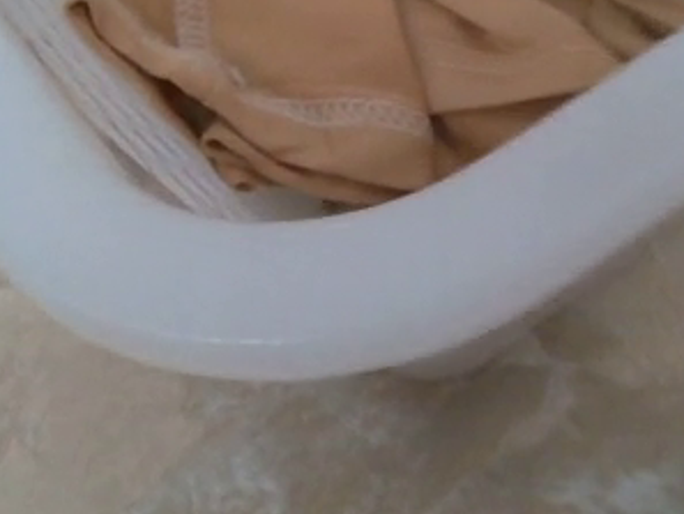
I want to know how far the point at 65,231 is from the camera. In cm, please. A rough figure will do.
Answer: 8 centimetres.
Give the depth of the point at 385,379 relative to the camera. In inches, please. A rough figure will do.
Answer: 7 inches.
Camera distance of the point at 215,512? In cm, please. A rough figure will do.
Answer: 17 centimetres.
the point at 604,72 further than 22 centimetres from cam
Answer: No.
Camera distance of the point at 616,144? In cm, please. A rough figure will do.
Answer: 8 centimetres.
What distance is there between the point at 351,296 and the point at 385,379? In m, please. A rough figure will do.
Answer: 0.11 metres.
